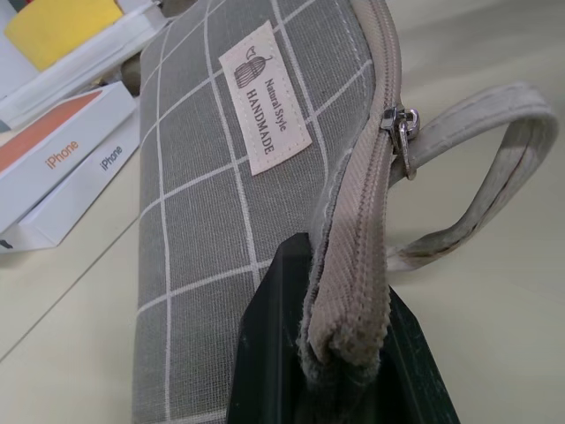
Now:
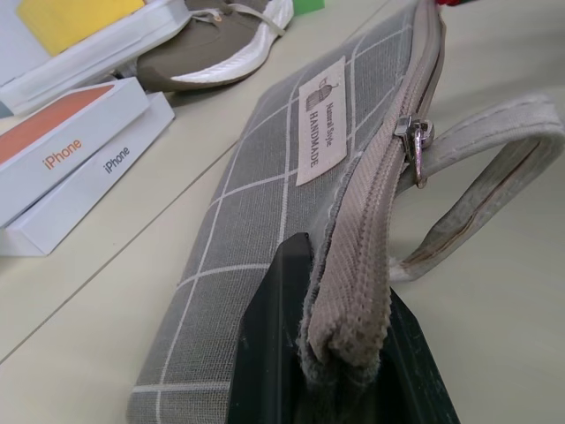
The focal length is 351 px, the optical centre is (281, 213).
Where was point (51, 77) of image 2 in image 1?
[43, 89]
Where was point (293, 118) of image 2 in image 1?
moved
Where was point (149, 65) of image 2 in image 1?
[133, 71]
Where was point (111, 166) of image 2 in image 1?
[107, 164]
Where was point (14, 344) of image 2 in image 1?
[38, 316]
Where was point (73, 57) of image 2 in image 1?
[62, 69]
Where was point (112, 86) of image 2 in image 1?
[100, 91]
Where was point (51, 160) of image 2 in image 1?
[52, 160]
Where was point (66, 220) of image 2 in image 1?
[71, 214]
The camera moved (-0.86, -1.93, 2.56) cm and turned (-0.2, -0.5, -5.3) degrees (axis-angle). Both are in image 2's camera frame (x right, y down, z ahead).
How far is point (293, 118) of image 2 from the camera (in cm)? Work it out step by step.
Same point in image 1: it moved, so can't triangulate
Depth by eye ~ 15.4 cm
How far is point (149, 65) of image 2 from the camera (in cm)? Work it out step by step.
Same point in image 1: (133, 71)
Lens distortion: small
Corrected for the turn = (133, 71) rotated by (0.2, 0.5, 5.3) degrees = (150, 57)
Parallax in y = 57 - 65 = -8 px, too small to triangulate
Depth by eye ~ 32.1 cm
